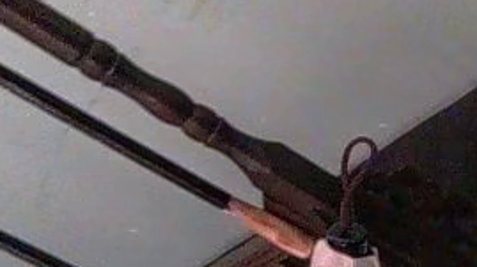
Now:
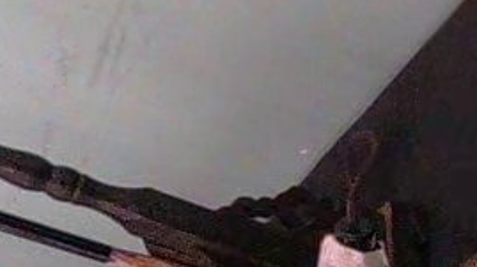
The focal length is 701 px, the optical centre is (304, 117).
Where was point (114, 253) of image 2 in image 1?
[232, 202]
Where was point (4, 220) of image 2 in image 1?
[133, 147]
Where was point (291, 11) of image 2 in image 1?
out of view
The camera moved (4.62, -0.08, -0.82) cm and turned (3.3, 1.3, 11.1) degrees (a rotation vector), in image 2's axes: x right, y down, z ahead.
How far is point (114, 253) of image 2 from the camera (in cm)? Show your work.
Same point in image 1: (232, 202)
Lens distortion: small
Corrected for the turn = (232, 202) rotated by (-3.3, -1.3, -11.1) degrees = (237, 257)
Shift in x = 237 - 114 = 123 px
Pixels from centre = 237 - 304 = -67 px
Depth = (focal length * move right - pixels from centre * move ahead) / shift = (701 * 4.62 - (-67) * (-0.82)) / 123 = (3238.62 - 54.94) / 123 = 3183.68 / 123 = 25.9 cm
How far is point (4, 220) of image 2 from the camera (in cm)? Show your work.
Same point in image 1: (133, 147)
Lens distortion: small
Corrected for the turn = (133, 147) rotated by (-3.3, -1.3, -11.1) degrees = (128, 222)
Shift in x = 128 - 4 = 124 px
Pixels from centre = 128 - 304 = -176 px
Depth = (focal length * move right - pixels from centre * move ahead) / shift = (701 * 4.62 - (-176) * (-0.82)) / 124 = (3238.62 - 144.32) / 124 = 3094.3 / 124 = 25.0 cm
